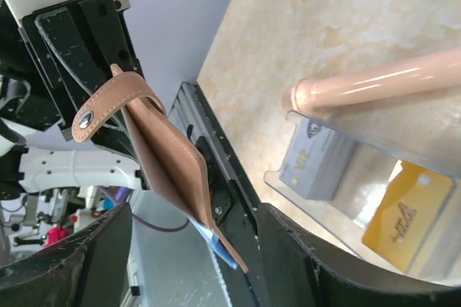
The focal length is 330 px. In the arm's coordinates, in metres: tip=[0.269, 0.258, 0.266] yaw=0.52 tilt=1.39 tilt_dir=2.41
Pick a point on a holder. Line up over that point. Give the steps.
Holder: at (173, 156)
Going straight down, the gripper lands at: (438, 236)
Error right in the image ≈ -0.018 m
Error up in the image ≈ 0.030 m
Image right, in the arm's axes = (cos(yaw), sin(yaw)) = (cos(0.52), sin(0.52)) = (0.868, 0.497)
Image up, in the arm's axes = (-sin(yaw), cos(yaw)) = (-0.497, 0.868)
Move = error right × image right + error up × image up = -0.018 × (0.868, 0.497) + 0.030 × (-0.497, 0.868) = (-0.031, 0.017) m
Goal = tip + move = (0.269, 0.258) + (-0.031, 0.017) = (0.238, 0.275) m
Distance to move = √((-0.031)² + 0.017²) = 0.035 m
Lined up before the move (within 0.02 m)? 0.035 ≥ 0.02, so no
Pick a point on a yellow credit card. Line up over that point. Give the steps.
Yellow credit card: at (408, 214)
Going straight down, the gripper lands at: (438, 236)
Error right in the image ≈ -0.019 m
Error up in the image ≈ 0.019 m
Image right, in the arm's axes = (cos(yaw), sin(yaw)) = (cos(0.52), sin(0.52)) = (0.868, 0.497)
Image up, in the arm's axes = (-sin(yaw), cos(yaw)) = (-0.497, 0.868)
Move = error right × image right + error up × image up = -0.019 × (0.868, 0.497) + 0.019 × (-0.497, 0.868) = (-0.026, 0.007) m
Goal = tip + move = (0.269, 0.258) + (-0.026, 0.007) = (0.243, 0.265) m
Distance to move = √((-0.026)² + 0.007²) = 0.027 m
Lined up before the move (within 0.02 m)? 0.027 ≥ 0.02, so no
